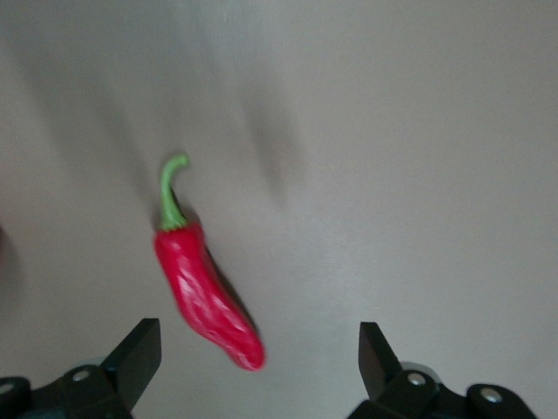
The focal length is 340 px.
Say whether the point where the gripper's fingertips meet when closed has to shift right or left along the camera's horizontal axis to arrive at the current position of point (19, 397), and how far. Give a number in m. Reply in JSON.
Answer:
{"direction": "left", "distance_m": 0.064}

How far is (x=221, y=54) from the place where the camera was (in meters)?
0.221

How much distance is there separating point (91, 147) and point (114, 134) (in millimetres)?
18

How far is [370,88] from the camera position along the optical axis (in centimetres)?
23.5

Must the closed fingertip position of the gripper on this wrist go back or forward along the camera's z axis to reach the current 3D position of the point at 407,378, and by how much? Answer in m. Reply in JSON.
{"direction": "back", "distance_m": 0.059}

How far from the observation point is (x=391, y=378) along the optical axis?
0.367ft

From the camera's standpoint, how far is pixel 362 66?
0.758 feet

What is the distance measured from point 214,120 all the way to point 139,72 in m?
0.056

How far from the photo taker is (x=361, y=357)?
14.8cm

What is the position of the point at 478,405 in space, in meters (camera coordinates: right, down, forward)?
(0.054, 0.053, 0.092)

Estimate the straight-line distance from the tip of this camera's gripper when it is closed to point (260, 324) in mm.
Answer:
112

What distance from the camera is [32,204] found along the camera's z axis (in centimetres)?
23.2

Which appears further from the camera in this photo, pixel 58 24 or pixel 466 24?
pixel 466 24

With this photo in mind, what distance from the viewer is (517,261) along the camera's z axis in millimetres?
283

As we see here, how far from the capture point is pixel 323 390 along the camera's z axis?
0.296m

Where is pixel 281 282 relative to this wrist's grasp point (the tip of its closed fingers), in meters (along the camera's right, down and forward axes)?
(0.010, -0.008, 0.101)

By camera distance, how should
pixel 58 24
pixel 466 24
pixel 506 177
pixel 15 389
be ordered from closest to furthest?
pixel 15 389
pixel 58 24
pixel 466 24
pixel 506 177

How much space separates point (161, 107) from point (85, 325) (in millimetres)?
174

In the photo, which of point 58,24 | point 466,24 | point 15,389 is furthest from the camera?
point 466,24

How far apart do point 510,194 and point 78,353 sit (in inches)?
14.30

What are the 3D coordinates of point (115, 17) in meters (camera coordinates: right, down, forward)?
(-0.104, -0.123, 0.209)

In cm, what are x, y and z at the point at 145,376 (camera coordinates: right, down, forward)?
(-5.5, 6.6, 13.5)

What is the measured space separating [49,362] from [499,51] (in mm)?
408

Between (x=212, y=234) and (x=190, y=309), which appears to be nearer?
(x=190, y=309)

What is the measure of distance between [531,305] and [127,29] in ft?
1.261

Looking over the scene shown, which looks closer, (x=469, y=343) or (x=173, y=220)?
(x=173, y=220)

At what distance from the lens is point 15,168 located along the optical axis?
0.225m
